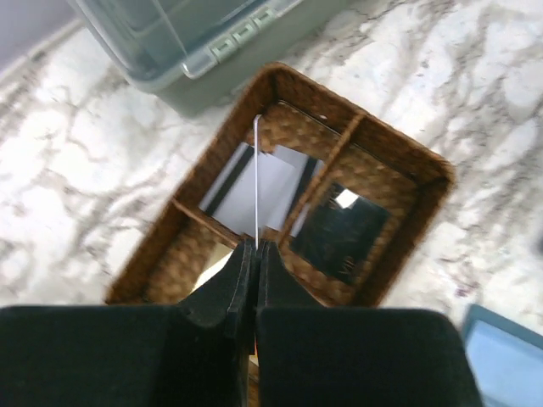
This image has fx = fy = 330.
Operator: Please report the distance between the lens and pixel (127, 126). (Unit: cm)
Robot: Depth: 37.3 centimetres.
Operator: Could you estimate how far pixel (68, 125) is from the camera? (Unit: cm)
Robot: The camera is 37.7 centimetres from pixel (68, 125).
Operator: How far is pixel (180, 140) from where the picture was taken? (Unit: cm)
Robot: Approximately 36.7 centimetres.
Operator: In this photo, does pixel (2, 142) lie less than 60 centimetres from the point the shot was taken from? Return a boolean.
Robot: true
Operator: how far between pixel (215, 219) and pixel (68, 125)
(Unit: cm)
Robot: That's roughly 20.6 centimetres.
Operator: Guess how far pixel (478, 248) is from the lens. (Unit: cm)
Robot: It's roughly 33.5 centimetres from the lens.
